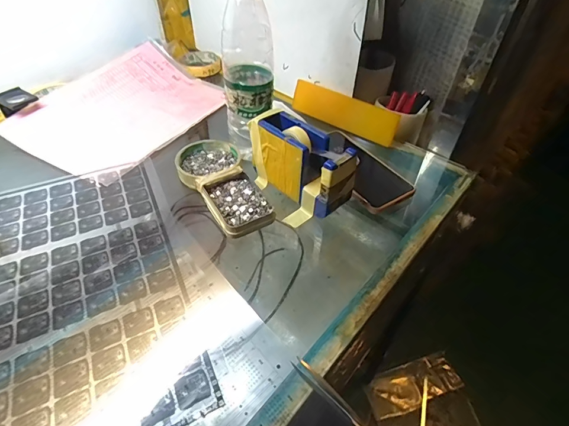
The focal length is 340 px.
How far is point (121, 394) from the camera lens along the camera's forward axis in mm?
268

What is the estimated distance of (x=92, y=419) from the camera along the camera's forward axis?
255mm

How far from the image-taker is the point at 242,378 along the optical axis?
271mm

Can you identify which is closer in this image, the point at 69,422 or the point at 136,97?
the point at 69,422

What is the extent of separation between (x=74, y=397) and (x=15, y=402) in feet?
0.139

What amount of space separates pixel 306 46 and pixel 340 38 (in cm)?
7.3

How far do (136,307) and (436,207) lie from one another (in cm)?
36.1

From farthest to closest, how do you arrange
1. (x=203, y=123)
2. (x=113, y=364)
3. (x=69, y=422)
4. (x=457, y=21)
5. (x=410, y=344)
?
(x=410, y=344)
(x=203, y=123)
(x=457, y=21)
(x=113, y=364)
(x=69, y=422)

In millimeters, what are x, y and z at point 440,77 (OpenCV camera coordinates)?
(250, -216, 533)

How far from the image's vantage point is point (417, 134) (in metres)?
0.585

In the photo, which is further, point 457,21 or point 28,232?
point 457,21

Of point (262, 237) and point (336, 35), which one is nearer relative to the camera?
point (336, 35)

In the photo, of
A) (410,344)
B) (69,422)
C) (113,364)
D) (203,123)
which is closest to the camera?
(69,422)

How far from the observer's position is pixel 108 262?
14.12 inches

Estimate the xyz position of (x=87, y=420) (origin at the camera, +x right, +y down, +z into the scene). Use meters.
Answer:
(-0.143, 0.152, 0.255)

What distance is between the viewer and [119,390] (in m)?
0.270

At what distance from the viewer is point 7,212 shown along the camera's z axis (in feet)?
1.345

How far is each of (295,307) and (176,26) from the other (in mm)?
649

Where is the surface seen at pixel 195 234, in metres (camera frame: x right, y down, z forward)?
(-0.155, 0.038, 0.600)

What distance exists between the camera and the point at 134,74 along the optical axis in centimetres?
63.0

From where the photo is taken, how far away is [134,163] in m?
0.477

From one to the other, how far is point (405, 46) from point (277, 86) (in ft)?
0.772

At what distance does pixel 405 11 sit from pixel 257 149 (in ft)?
1.161
